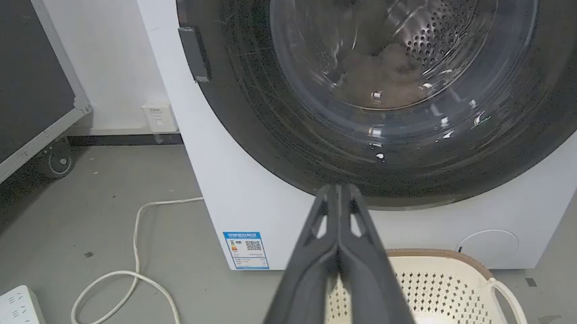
### Length of the straight line joining pixel (81, 213) and pixel (125, 142) in metres? A rough figure will do. Number only.
0.35

### Determine the distance from pixel (138, 264) to pixel (203, 110). Measure in metres. A rough figure will do. Number only.
0.48

### Work out how far pixel (537, 256) is from pixel (340, 161). Measure in metres. A rough figure will do. Number only.
0.44

